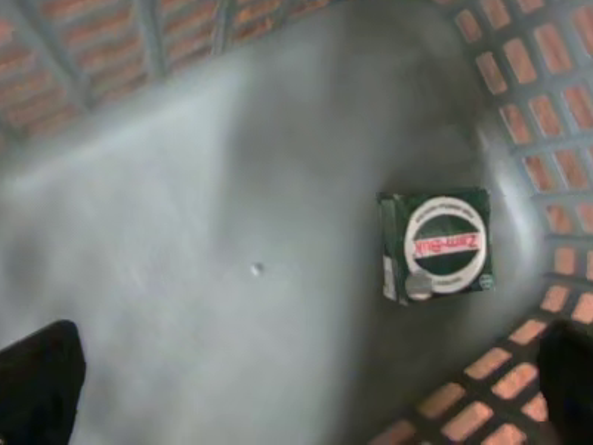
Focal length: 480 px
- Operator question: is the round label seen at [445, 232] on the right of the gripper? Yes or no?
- Yes.
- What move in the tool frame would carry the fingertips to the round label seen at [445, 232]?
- 8.1 centimetres right; 7.8 centimetres down; 16.7 centimetres forward.
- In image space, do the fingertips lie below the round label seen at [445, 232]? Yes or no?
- Yes.
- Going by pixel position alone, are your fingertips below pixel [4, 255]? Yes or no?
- Yes.
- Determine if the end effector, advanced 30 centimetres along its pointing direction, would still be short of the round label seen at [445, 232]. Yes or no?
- No.
